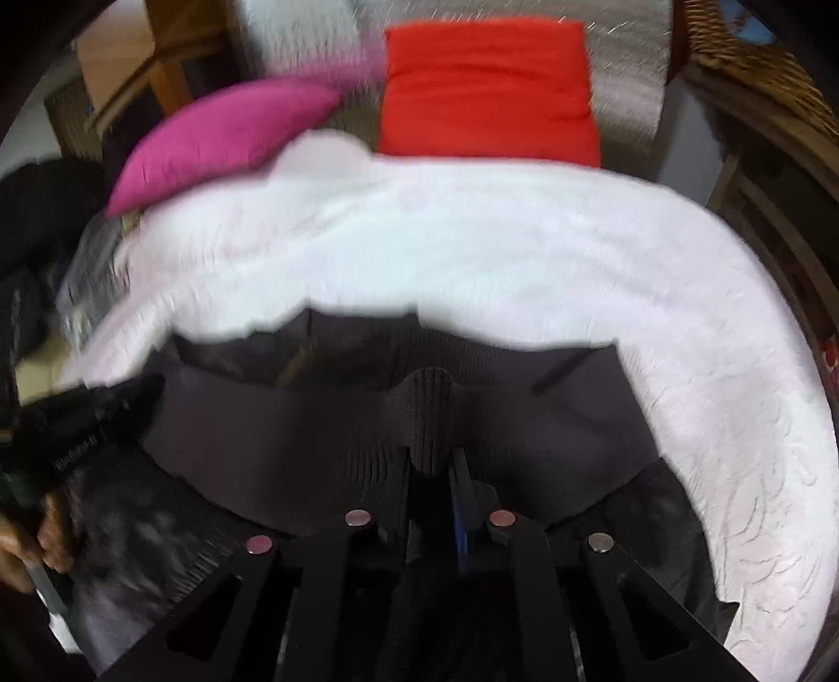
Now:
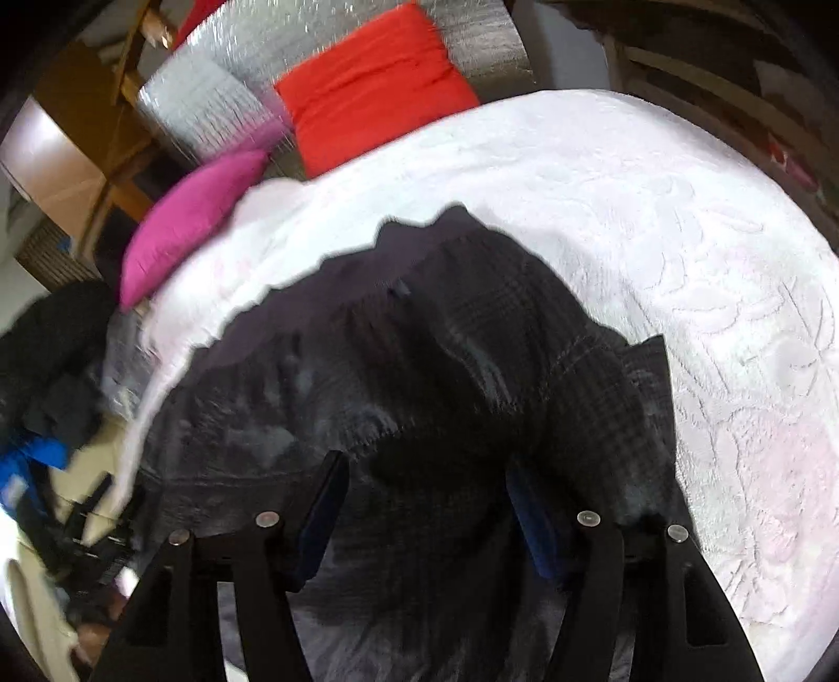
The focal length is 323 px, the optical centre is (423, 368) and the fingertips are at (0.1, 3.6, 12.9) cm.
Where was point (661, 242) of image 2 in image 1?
[759, 485]
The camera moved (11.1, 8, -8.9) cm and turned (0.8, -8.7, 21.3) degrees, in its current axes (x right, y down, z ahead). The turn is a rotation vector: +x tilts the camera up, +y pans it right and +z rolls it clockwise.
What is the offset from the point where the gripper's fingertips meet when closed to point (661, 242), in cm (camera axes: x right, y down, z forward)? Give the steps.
Match in image 1: (759, 485)
Lens distortion: too large to triangulate
Estimated depth ≈ 17.5 cm
Right of the camera ≈ 17.4 cm
Down from the camera ≈ -9.2 cm
From the fingertips = (right, down, depth) − fingertips = (17.4, -9.2, 17.5) − (0.1, 3.6, 12.9) = (17.3, -12.8, 4.6) cm
Between the fingers? no
